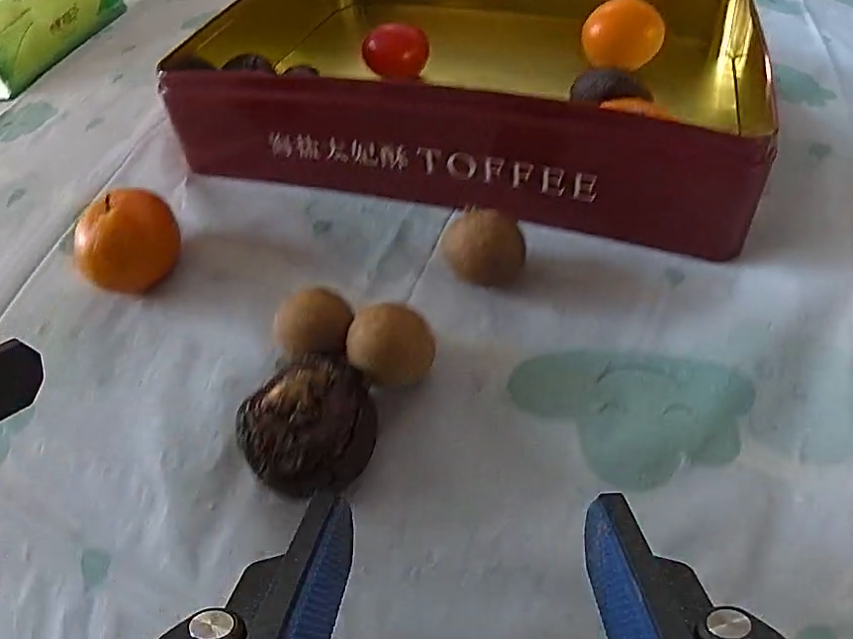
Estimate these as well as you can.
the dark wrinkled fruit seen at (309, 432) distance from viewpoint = 14.2 cm
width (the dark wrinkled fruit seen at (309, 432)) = 3.6 cm
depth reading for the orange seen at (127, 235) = 18.0 cm
